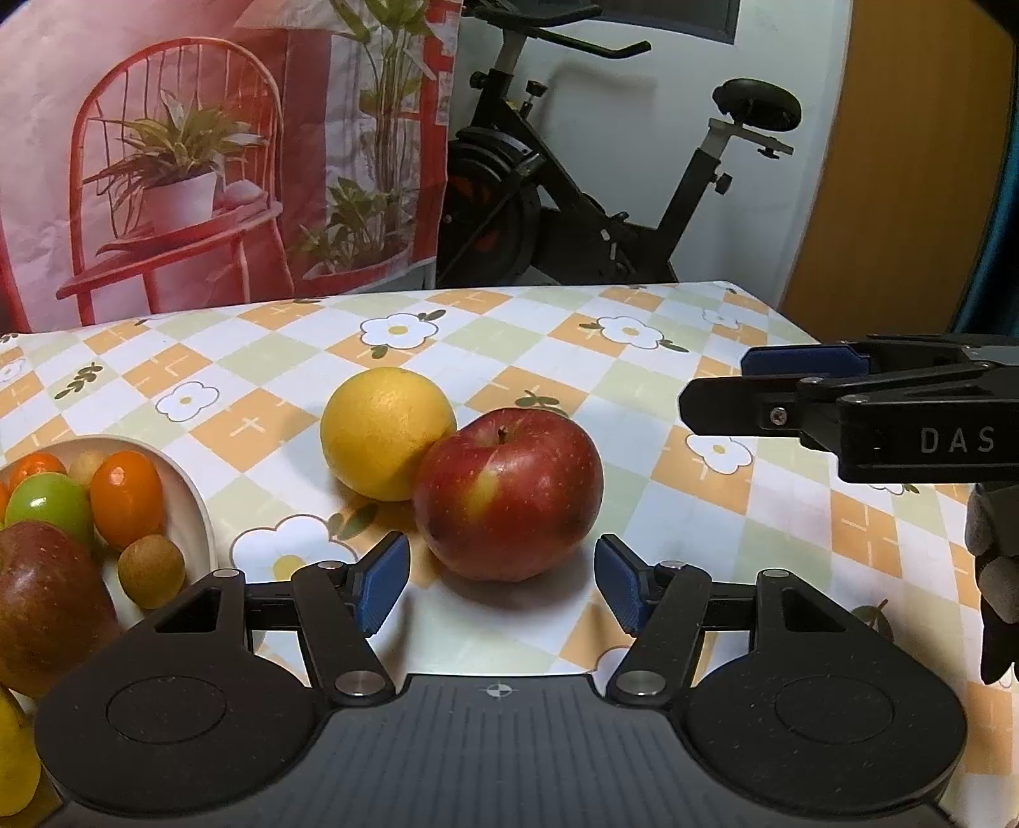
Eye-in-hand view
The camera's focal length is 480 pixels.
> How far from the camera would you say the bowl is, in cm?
15.7 cm or so.
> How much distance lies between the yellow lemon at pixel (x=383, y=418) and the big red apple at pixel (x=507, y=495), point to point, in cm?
Roughly 6.2 cm in a straight line.
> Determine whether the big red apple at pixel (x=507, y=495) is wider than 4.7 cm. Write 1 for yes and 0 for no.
1
